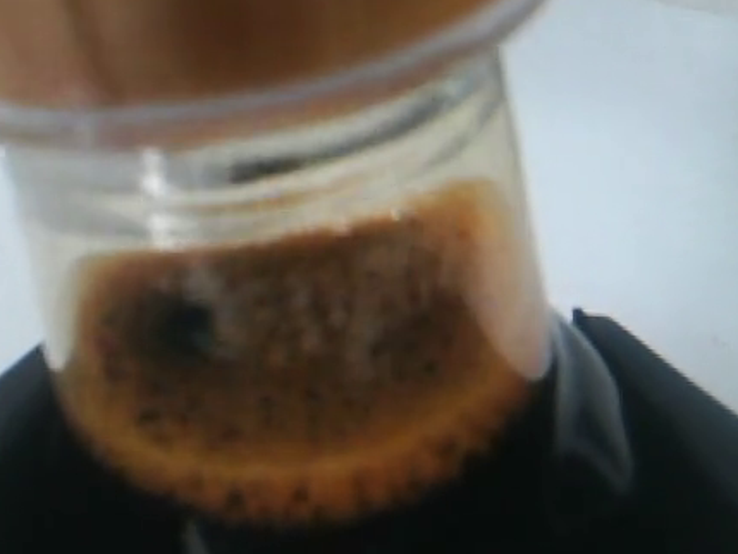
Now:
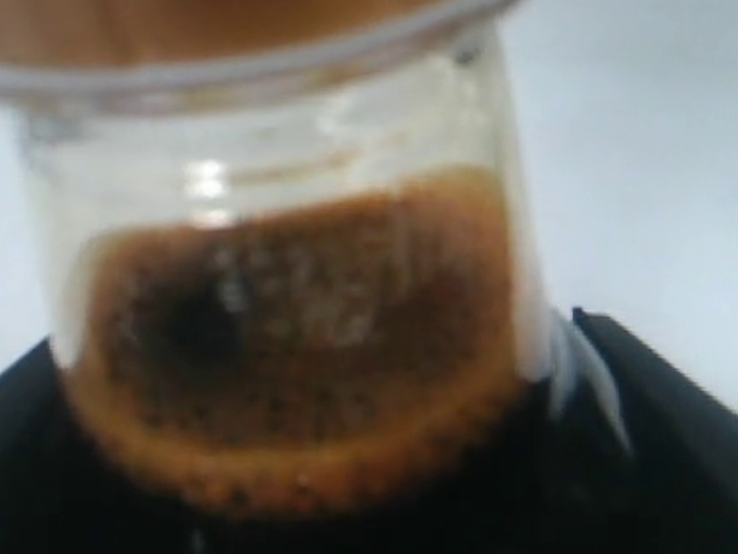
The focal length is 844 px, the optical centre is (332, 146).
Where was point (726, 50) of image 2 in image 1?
out of view
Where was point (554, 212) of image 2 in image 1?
out of view
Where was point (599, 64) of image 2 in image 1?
out of view
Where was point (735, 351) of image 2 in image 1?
out of view
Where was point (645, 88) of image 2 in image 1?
out of view
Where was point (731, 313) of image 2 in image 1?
out of view
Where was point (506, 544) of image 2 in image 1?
on the gripper
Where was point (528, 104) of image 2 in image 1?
out of view
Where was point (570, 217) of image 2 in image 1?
out of view
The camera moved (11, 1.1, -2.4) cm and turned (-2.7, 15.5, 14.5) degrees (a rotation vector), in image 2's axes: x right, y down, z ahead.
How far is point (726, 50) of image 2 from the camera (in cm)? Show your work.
Same point in image 1: out of view, so can't triangulate
Estimated depth ≈ 45.4 cm
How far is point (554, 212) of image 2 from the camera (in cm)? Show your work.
Same point in image 1: out of view, so can't triangulate
Estimated depth ≈ 36.7 cm
